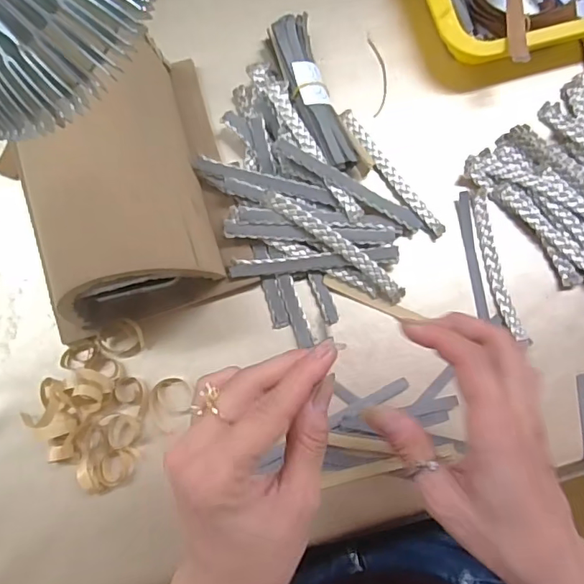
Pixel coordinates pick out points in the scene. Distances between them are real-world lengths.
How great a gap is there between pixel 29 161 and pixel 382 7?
0.34 meters

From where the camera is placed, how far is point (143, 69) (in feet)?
1.27

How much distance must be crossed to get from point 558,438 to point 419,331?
22.4cm

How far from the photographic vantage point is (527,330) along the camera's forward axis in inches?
16.06

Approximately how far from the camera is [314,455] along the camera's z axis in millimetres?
228

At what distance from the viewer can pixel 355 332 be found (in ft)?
1.34

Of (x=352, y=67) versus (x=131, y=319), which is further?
(x=352, y=67)

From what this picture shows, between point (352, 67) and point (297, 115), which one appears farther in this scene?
point (352, 67)

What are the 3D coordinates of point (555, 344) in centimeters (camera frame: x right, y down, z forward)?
(21.6, 4.2, 40.9)

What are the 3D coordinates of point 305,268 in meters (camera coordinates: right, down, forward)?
(0.011, -0.020, 0.405)

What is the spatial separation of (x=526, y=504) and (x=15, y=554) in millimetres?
355

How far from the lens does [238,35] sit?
17.61 inches

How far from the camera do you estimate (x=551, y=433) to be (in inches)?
15.82

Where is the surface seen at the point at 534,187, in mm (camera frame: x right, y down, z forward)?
(207, -90, 422)

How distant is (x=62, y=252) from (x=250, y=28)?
0.26 metres

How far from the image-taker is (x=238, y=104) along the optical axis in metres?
0.43

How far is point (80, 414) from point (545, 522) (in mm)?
320

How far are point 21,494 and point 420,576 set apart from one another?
1.070ft

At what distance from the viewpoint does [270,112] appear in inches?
16.63

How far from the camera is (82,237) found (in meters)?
0.35
